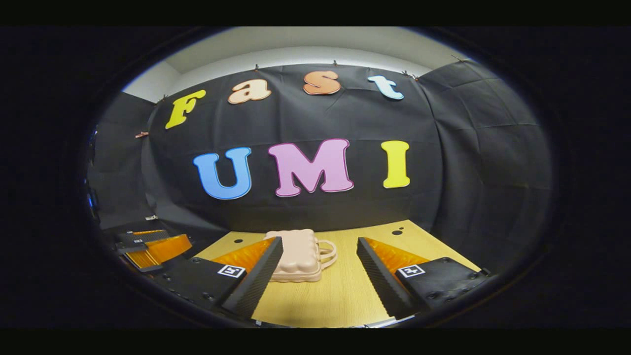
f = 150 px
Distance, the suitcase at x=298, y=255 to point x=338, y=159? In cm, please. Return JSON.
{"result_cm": 47.2}
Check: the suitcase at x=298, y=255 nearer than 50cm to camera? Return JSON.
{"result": true}
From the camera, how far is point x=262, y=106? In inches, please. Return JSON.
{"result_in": 22.0}
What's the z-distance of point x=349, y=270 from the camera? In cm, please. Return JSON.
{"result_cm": 44.2}
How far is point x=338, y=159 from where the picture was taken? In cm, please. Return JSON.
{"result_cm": 65.0}
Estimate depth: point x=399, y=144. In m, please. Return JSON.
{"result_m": 0.636}
